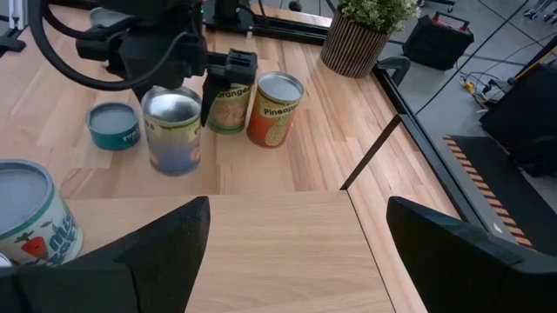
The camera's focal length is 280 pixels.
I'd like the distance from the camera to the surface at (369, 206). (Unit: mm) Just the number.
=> 427
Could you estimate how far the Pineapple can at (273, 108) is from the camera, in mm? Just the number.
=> 401
